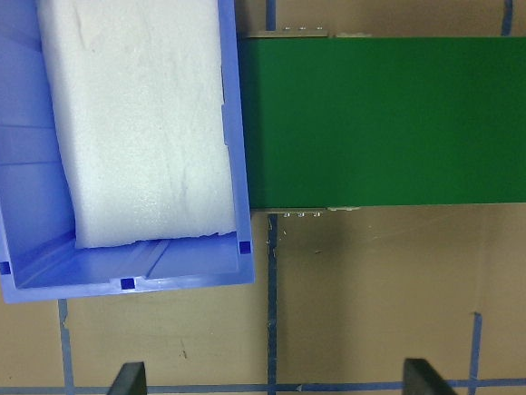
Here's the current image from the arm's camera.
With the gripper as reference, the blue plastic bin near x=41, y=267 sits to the left.
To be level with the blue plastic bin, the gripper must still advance 20.5 centimeters.
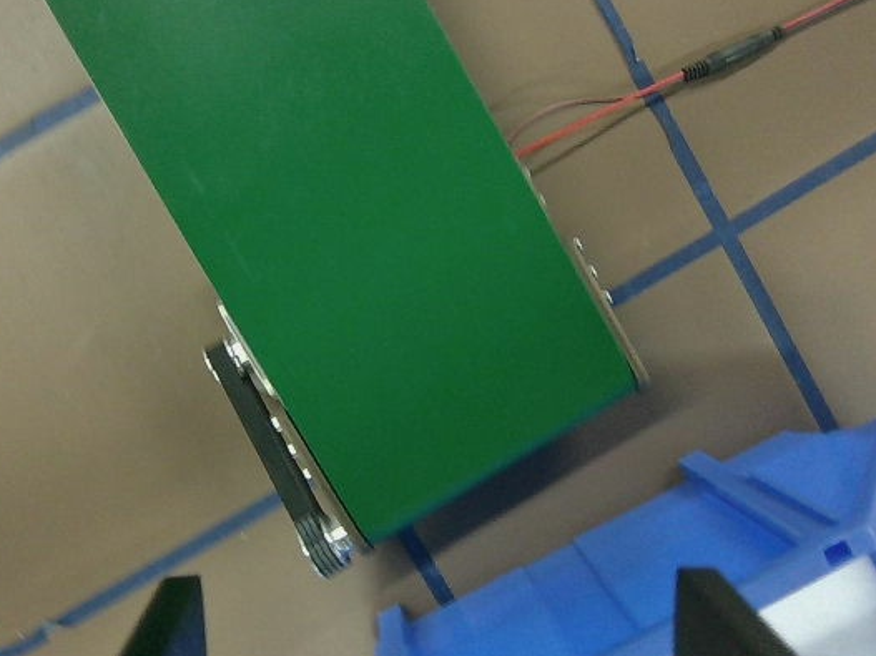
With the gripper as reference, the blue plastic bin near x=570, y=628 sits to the right.
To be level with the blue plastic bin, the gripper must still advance 17.9 centimeters.
